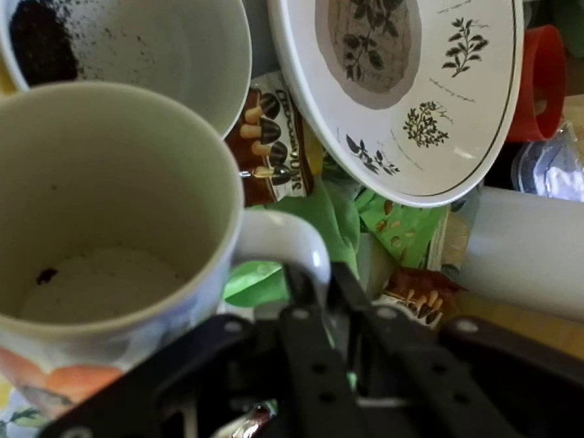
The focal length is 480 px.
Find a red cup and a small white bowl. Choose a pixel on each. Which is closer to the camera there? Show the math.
Red cup: pixel (534, 126), depth ≈ 51.2 cm
Small white bowl: pixel (167, 46), depth ≈ 32.1 cm
Comparison: 32.1 < 51.2
Answer: small white bowl
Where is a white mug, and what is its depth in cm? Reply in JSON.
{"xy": [82, 228], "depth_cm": 18.5}
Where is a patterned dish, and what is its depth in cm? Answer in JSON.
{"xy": [403, 66], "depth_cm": 47.3}
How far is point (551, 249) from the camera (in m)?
0.478
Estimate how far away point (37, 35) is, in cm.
26.9
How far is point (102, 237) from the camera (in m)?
0.193
